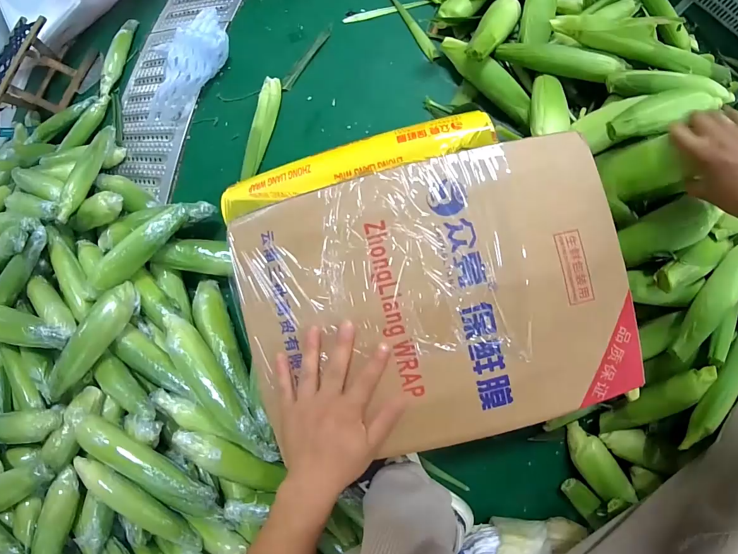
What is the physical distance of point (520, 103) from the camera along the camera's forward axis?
0.54 meters

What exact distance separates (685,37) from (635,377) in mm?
645

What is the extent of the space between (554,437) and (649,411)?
0.17 m

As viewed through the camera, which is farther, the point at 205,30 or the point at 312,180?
the point at 205,30

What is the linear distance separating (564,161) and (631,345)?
0.704ft

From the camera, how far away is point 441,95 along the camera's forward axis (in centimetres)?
60.1

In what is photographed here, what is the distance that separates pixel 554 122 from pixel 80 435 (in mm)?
815

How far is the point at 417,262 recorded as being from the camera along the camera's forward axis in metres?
0.40

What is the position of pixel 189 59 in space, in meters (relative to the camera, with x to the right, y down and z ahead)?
(-0.351, -0.417, 0.602)

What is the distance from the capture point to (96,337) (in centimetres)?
47.7

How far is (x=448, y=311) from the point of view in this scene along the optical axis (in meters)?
0.39

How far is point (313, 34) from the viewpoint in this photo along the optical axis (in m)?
0.65

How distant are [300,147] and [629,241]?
0.53 metres

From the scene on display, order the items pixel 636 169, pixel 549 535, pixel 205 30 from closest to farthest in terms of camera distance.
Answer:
pixel 636 169
pixel 549 535
pixel 205 30

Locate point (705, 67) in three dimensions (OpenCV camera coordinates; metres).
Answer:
(0.578, -0.387, 0.412)

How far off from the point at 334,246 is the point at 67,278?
50.8cm

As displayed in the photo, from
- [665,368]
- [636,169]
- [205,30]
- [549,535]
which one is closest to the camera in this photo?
[636,169]

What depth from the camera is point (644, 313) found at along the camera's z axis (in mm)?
471

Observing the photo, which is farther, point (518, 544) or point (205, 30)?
point (205, 30)

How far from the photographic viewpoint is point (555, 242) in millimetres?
371

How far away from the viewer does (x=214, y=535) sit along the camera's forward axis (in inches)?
18.13

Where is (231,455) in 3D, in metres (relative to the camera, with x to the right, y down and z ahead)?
(-0.195, 0.242, 0.471)

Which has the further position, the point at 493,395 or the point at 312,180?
the point at 312,180
